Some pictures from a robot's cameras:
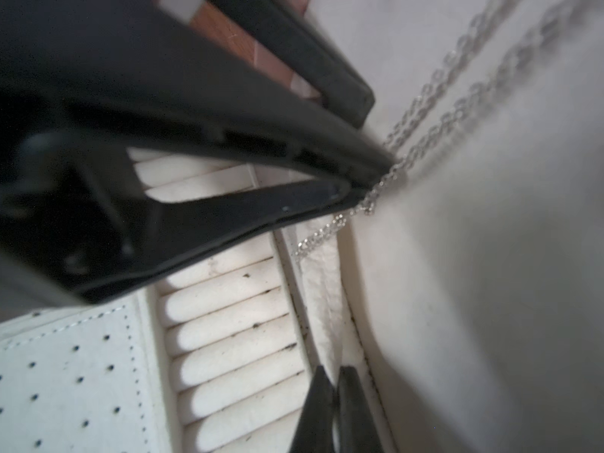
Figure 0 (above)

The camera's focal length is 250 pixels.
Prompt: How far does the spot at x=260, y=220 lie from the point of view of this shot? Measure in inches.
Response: About 2.9 in

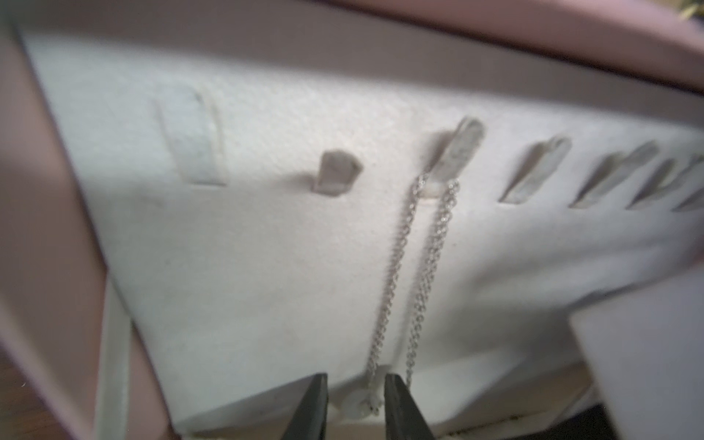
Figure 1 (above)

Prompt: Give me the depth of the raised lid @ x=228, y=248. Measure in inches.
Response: About 2.6 in

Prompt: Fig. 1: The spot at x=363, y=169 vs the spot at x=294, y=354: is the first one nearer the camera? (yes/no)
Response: Yes

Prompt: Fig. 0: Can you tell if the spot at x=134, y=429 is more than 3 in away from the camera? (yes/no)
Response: Yes

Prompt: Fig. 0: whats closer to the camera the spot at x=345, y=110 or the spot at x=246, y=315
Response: The spot at x=345, y=110

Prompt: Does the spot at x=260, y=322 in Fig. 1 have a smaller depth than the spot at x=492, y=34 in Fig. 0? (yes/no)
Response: No

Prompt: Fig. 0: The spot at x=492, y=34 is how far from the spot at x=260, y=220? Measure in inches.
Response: About 2.5 in

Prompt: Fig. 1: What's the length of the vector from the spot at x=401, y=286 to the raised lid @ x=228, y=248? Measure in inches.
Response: About 2.2 in

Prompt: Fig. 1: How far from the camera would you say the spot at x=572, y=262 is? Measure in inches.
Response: About 3.8 in

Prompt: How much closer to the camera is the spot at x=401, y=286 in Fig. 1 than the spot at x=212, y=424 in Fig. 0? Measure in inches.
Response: 2.8 in

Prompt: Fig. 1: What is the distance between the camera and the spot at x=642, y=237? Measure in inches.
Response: About 3.8 in

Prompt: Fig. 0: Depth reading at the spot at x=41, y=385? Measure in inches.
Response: About 6.5 in

